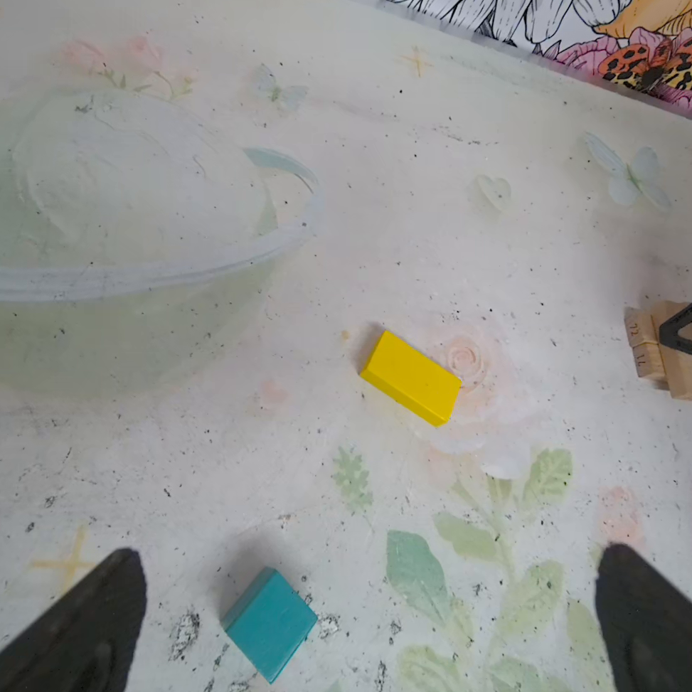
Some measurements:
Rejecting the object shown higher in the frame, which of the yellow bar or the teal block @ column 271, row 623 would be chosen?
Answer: The teal block.
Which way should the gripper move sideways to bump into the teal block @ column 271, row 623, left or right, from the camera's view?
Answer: Left.
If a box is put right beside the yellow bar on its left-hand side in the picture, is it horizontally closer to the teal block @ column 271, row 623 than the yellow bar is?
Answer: Yes.
